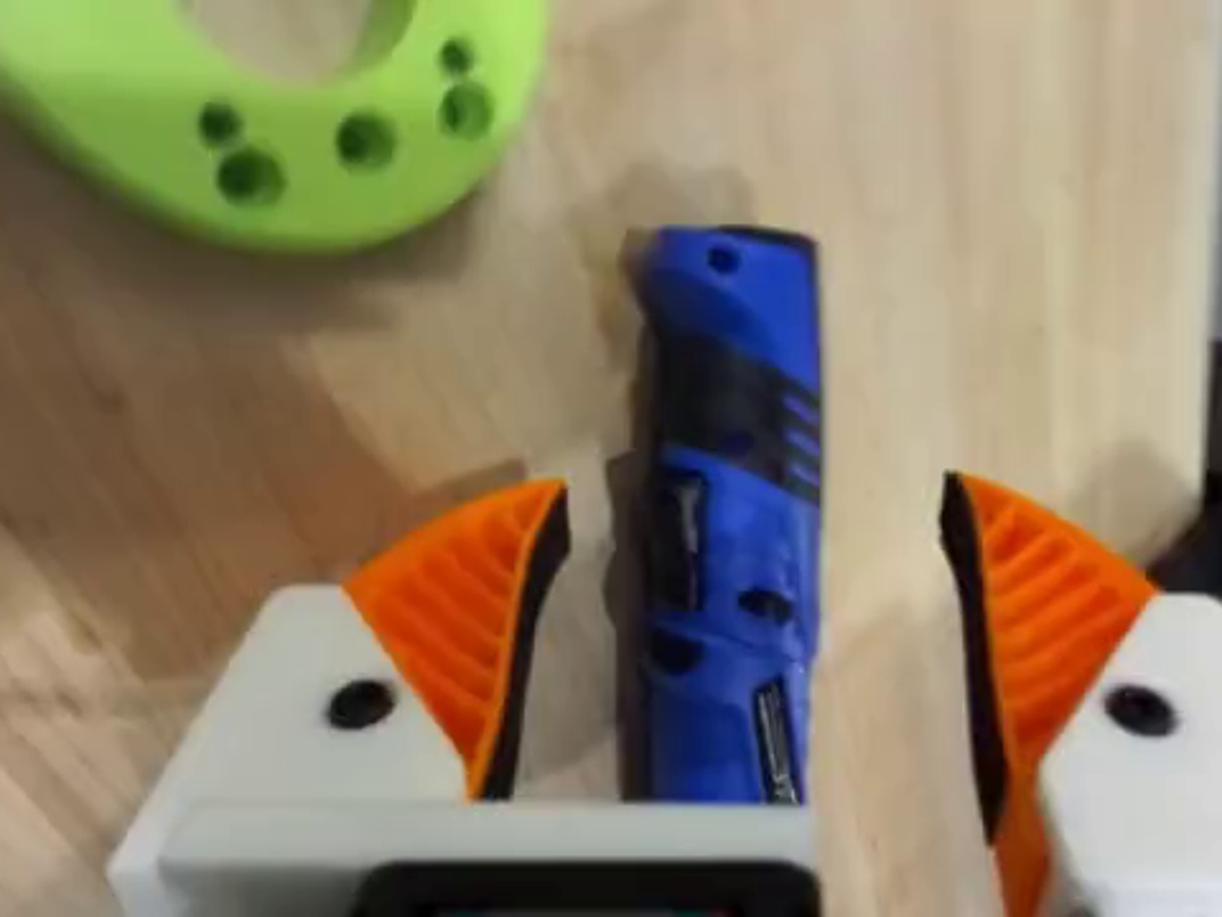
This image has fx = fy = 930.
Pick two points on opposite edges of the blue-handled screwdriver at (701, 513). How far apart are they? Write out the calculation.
Actual size ≈ 5.0 cm
Edges: (628, 512), (819, 517)
Apparent size = √((819 - 628)² + (517 - 512)²) = 191 px
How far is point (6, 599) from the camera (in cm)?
15.7
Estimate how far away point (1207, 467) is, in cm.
267.5
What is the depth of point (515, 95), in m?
0.170
